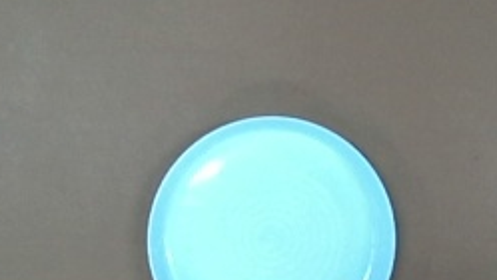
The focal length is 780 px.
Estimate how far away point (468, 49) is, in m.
0.609
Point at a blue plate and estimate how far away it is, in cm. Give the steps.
Location: (274, 223)
Edges: (148, 240), (394, 240)
Span in pixels = 394 - 148 = 246 px
Physical span ~ 18.6 cm
Distance = focal length * physical span / span in pixels = 780 * 18.6 / 246 = 59.0 cm
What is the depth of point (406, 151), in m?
0.606
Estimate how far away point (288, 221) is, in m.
0.596
